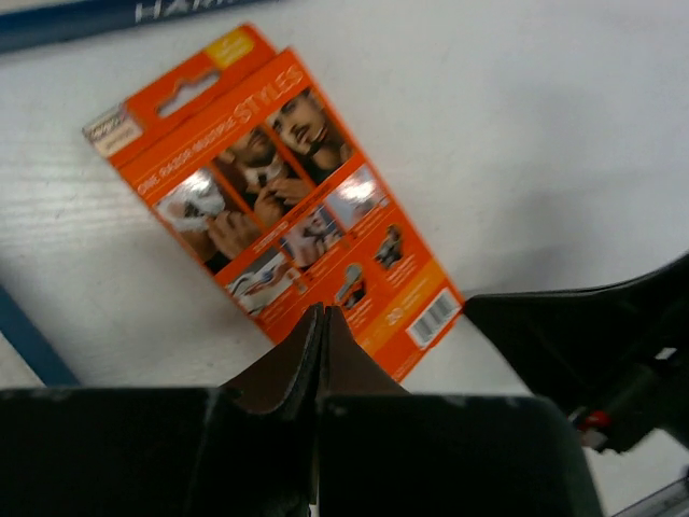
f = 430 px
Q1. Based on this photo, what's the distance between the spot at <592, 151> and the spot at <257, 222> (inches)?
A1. 10.9 inches

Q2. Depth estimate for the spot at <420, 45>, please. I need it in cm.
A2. 25.7 centimetres

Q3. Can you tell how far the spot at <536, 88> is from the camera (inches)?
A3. 11.7 inches

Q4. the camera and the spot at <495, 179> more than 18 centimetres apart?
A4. Yes

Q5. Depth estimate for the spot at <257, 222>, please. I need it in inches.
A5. 7.8 inches

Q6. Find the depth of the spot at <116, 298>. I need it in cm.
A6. 19.8 centimetres

